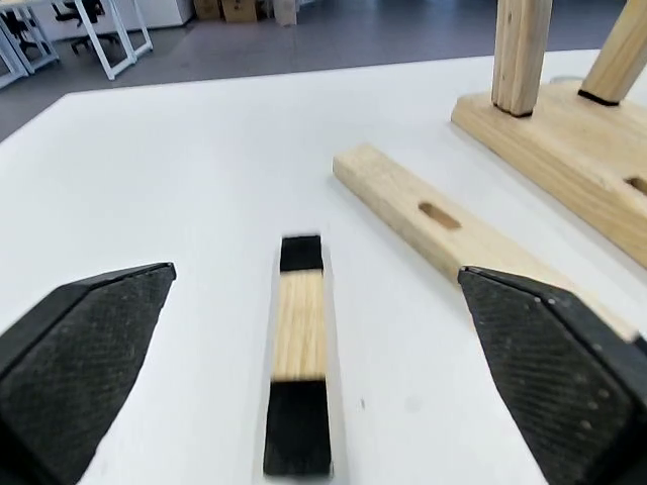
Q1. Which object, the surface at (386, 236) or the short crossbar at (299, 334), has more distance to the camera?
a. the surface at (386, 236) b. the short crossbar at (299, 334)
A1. a

